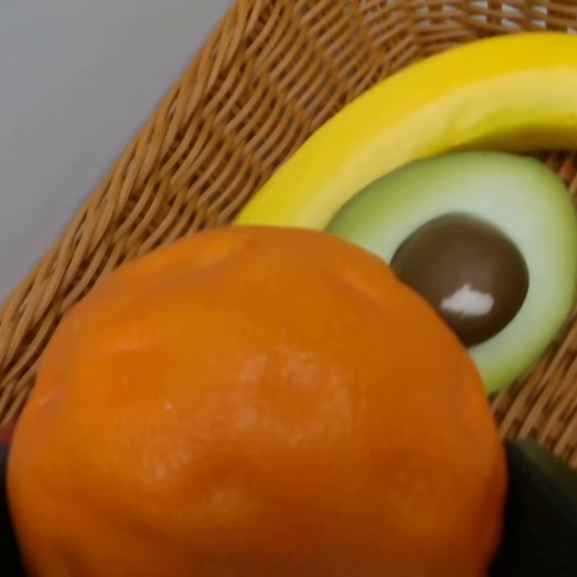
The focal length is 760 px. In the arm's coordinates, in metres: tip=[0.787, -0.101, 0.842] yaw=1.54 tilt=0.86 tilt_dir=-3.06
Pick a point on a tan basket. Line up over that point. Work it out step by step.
Tan basket: pixel (302, 43)
Going straight down, the gripper lands at: (293, 525)
Offset right in the picture: about 0.009 m
Offset up in the picture: about 0.161 m
Picture right, in the arm's axes = (cos(yaw), sin(yaw)) = (cos(1.54), sin(1.54)) = (0.031, 1.000)
Picture up, in the arm's axes = (-sin(yaw), cos(yaw)) = (-1.000, 0.031)
Move = offset right * picture right + offset up * picture up = 0.009 * (0.031, 1.000) + 0.161 * (-1.000, 0.031) = (-0.161, 0.014) m
Goal = tip + move = (0.787, -0.101) + (-0.161, 0.014) = (0.626, -0.087) m
Length of the move = sqrt((-0.161)^2 + 0.014^2) = 0.162 m
Lined up already (within 0.02 m)? 0.162 >= 0.02, so no
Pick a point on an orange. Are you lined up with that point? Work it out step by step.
Orange: pixel (322, 458)
Going straight down, the gripper lands at: (293, 525)
Offset right in the picture: about 0.010 m
Offset up in the picture: about -0.007 m, ignoring height (the point only appears above the landing spot because of the viewpoint)
Picture right, in the arm's axes = (cos(yaw), sin(yaw)) = (cos(1.54), sin(1.54)) = (0.031, 1.000)
Picture up, in the arm's axes = (-sin(yaw), cos(yaw)) = (-1.000, 0.031)
Move = offset right * picture right + offset up * picture up = 0.010 * (0.031, 1.000) + (-0.007) * (-1.000, 0.031) = (0.007, 0.010) m
Goal = tip + move = (0.787, -0.101) + (0.007, 0.010) = (0.794, -0.091) m
Length of the move = sqrt(0.007^2 + 0.010^2) = 0.012 m
Lined up (within 0.02 m)? 0.012 < 0.02, so yes
